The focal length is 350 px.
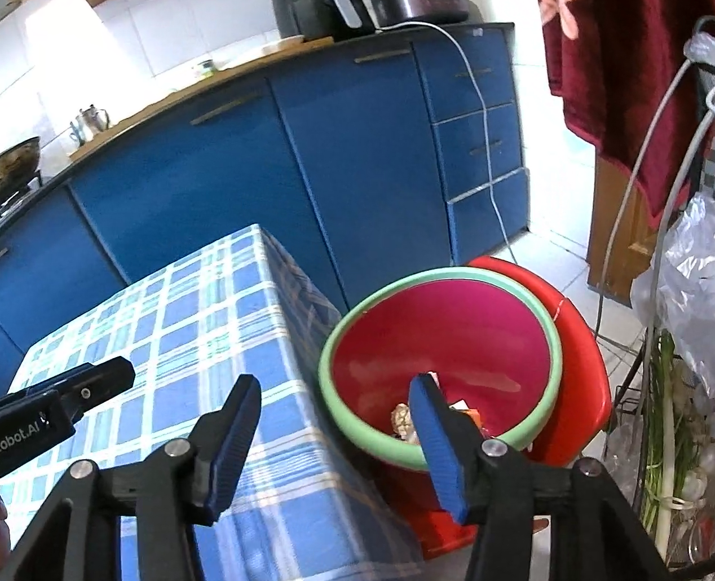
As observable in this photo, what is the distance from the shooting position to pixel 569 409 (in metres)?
0.284

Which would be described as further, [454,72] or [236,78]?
[454,72]

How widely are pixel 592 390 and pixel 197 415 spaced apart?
35.4 cm

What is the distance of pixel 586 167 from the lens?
2.770ft

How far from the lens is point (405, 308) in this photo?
1.415 feet

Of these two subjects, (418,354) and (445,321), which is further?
(418,354)

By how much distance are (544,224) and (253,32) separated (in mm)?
1231

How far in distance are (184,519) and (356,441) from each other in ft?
0.740

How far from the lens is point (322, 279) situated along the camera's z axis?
0.887 metres

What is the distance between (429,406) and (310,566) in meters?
0.141

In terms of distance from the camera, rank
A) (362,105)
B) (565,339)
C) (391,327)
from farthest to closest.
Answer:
(362,105)
(391,327)
(565,339)

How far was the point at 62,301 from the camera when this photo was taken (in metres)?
0.567

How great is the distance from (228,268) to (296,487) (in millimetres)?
311

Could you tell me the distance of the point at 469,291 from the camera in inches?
15.97

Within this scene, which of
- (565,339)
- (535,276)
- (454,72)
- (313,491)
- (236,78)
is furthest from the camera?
(454,72)

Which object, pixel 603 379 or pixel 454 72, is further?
pixel 454 72

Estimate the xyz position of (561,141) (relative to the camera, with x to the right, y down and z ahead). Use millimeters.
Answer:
(646, -461, 874)

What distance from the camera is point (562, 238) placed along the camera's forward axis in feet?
3.549

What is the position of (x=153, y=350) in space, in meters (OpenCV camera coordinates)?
(-0.229, 0.067, 0.337)

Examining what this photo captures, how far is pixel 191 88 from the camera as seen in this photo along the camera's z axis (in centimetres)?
51.5

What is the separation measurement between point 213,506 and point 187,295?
0.397m

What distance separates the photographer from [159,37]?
2.469ft

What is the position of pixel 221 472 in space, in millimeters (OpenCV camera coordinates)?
(-32, 44, 70)
